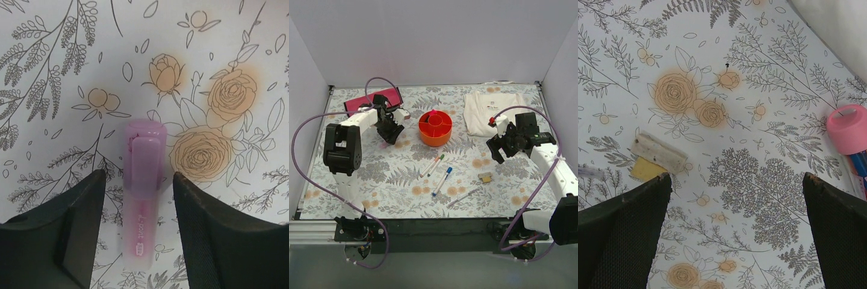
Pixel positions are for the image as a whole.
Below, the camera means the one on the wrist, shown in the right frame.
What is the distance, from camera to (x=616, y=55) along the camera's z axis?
0.234 meters

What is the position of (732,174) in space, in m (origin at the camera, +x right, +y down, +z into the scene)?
(0.011, 0.034, 0.262)

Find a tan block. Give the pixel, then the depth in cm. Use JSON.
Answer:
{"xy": [657, 158], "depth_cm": 24.5}

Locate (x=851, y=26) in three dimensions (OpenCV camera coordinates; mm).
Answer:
(115, -105, 202)

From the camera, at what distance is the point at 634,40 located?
0.759 feet

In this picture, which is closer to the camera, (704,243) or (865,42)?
(865,42)

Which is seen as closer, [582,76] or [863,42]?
[863,42]

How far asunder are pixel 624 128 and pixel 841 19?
0.231 m

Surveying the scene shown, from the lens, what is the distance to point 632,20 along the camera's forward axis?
22.8 centimetres

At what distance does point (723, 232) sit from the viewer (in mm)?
279

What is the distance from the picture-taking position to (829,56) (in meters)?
0.234

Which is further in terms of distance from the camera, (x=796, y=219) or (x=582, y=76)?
(x=796, y=219)

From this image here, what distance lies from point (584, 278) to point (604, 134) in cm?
20.3

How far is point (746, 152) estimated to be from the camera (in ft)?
0.841

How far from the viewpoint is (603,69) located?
0.779 feet

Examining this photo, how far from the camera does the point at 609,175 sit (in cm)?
26.2

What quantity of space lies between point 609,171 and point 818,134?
23.0cm

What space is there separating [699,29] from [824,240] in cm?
20.9
